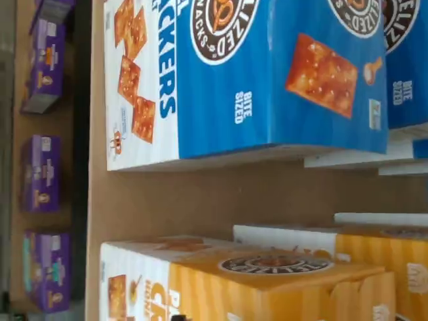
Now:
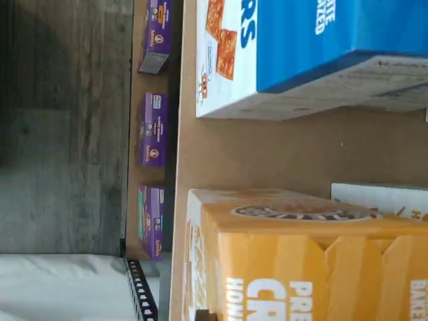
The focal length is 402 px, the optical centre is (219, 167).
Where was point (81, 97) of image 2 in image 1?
out of view
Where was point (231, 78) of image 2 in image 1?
[149, 141]
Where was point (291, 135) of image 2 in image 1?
[197, 184]
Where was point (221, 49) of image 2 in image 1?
[137, 114]
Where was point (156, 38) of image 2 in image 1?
[44, 80]
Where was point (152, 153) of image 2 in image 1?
[41, 198]
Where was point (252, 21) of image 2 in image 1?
[172, 98]
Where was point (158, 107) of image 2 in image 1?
[48, 149]
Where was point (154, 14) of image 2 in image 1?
[42, 55]
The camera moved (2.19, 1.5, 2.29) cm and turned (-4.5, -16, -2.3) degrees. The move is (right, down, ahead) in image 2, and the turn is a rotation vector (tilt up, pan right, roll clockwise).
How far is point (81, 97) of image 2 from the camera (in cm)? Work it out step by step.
Same point in image 1: out of view, so can't triangulate
Depth by eye ≈ 99.2 cm
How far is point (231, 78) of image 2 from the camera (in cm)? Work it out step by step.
Same point in image 1: (149, 141)
Lens distortion: small
Without the rotation = (149, 141) rotated by (4.5, 16, 2.3) degrees = (264, 109)
Shift in x = 264 − 231 = 33 px
Pixels from centre = 264 − 219 = 45 px
Depth = (focal length × move right − pixels from centre × move ahead) / shift = (402 × 2.19 − 45 × 2.29) / 33 = (880.38 − 103.05) / 33 = 777.33 / 33 = 23.6 cm
